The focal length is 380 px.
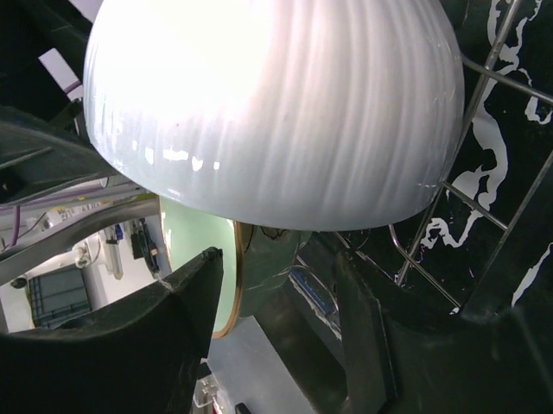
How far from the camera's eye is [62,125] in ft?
0.895

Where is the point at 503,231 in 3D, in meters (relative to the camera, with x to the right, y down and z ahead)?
(0.102, 0.011, 0.162)

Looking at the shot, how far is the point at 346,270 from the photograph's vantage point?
11.2cm

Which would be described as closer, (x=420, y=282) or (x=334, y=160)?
(x=334, y=160)

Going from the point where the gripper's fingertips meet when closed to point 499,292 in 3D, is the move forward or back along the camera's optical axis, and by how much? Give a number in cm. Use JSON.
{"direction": "forward", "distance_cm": 1.9}

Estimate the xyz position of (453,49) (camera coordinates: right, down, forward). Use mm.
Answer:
(46, -41, 94)

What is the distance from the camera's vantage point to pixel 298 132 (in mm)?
76

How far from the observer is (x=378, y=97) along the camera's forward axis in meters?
0.078

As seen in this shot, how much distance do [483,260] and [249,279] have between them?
0.367ft

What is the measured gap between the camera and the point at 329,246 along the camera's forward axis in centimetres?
28.5

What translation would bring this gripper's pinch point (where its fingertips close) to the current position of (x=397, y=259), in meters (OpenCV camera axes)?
(0.073, 0.012, 0.074)

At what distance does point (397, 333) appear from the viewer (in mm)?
63

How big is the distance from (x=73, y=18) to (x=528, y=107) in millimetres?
265

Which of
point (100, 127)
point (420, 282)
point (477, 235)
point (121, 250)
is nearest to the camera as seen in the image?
point (100, 127)

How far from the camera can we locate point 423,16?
0.285 ft

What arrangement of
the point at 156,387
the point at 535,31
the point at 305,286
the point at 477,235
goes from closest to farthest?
1. the point at 156,387
2. the point at 535,31
3. the point at 477,235
4. the point at 305,286

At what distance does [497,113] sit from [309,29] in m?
0.118

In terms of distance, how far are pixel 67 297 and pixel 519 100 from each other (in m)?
3.063

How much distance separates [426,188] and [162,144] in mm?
67

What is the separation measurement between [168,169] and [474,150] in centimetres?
14.2

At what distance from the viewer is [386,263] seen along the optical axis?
0.761 ft

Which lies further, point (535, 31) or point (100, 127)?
point (535, 31)

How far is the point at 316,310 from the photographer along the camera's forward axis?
1.036 feet

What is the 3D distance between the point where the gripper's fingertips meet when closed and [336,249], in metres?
0.137

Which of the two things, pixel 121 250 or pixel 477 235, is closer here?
pixel 477 235

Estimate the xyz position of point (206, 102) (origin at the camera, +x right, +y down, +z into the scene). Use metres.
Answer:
(-0.014, -0.021, 0.077)

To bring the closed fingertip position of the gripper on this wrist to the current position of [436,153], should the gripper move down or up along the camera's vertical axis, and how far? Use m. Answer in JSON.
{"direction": "up", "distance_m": 0.033}
